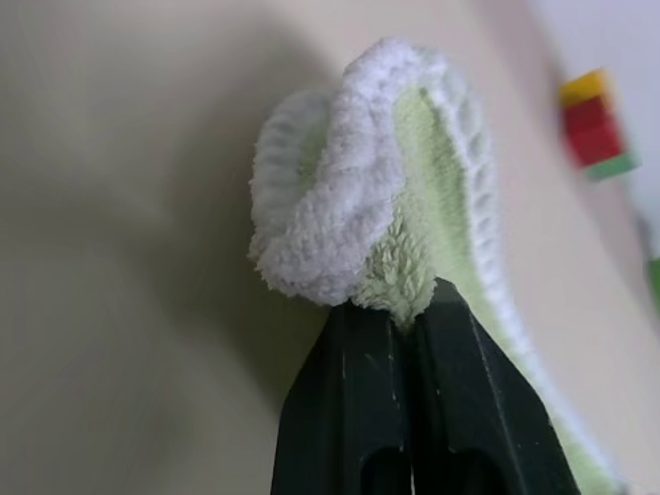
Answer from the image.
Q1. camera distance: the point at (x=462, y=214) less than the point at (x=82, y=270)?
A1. no

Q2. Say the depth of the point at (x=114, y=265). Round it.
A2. 0.08 m

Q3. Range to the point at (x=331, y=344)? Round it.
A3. 0.07 m

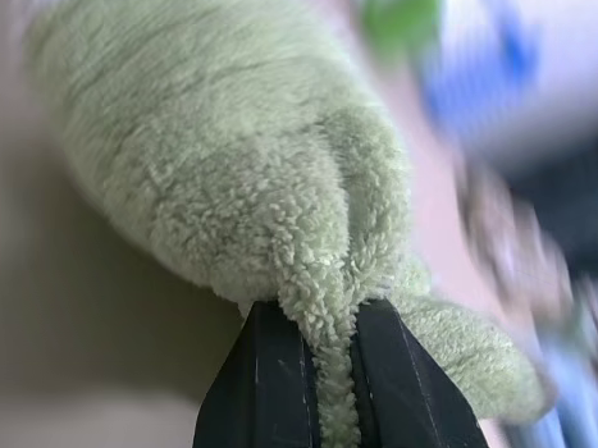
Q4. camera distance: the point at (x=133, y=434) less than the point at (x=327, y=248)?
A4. no

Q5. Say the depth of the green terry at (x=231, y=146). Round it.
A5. 0.09 m

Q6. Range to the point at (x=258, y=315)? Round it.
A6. 0.07 m

